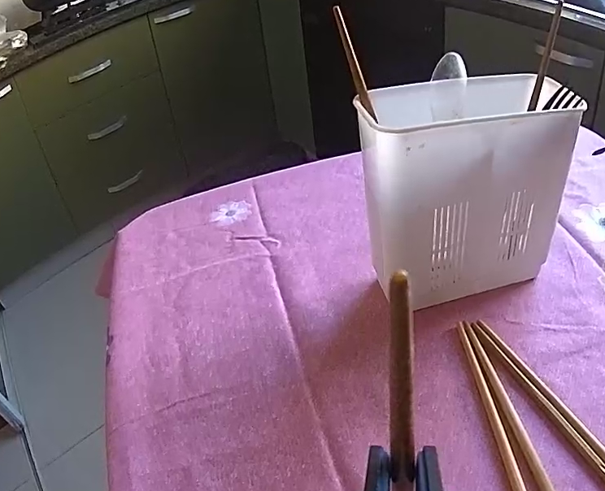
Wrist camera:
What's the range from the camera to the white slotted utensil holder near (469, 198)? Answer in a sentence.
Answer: The white slotted utensil holder near (469, 198) lies at roughly 30.9 cm from the camera.
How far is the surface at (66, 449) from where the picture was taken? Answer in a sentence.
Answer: The surface at (66, 449) lies at roughly 115.1 cm from the camera.
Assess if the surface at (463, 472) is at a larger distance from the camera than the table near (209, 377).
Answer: Nope.
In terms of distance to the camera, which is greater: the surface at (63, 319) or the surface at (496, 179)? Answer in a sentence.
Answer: In terms of distance to the camera, between the surface at (63, 319) and the surface at (496, 179) the larger belongs to the surface at (63, 319).
